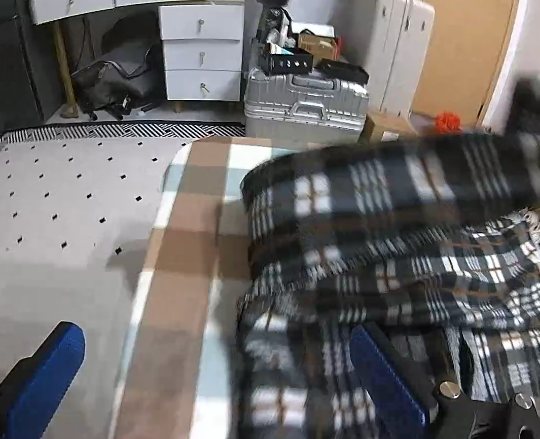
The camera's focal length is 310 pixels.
The surface at 465,110 sits 1.723 metres from the camera.
By my estimate, the dotted rug at 54,199 is 0.858 metres from the camera.
The z-distance from the camera to the silver suitcase at 305,104 is 1.052 metres.
